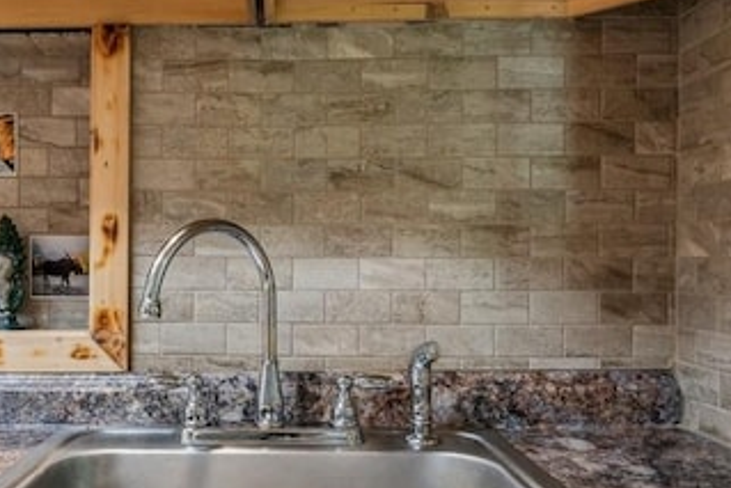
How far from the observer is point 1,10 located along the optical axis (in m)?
1.10

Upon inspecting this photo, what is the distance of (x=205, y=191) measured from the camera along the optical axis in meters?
1.19

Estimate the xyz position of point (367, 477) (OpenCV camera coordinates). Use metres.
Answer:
(0.00, 0.36, 1.05)

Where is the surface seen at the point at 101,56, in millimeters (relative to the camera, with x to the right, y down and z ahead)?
(-465, -331, 1164)

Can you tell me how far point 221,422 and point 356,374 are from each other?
244mm

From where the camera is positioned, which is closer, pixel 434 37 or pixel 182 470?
pixel 182 470

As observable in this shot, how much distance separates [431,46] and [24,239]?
829 millimetres

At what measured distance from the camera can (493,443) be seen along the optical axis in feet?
3.59

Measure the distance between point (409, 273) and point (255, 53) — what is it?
47 centimetres

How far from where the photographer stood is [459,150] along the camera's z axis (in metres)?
1.26

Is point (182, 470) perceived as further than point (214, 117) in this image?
No

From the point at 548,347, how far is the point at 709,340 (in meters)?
0.24

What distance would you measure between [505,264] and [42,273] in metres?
0.85

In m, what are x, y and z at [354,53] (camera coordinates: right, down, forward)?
(-0.03, -0.33, 1.24)

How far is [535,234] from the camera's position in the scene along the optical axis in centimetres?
127

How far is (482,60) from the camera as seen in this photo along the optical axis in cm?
127

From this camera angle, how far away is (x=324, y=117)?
123 cm

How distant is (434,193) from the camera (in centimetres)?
125

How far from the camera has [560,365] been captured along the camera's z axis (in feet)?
4.13

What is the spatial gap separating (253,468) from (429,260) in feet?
1.55
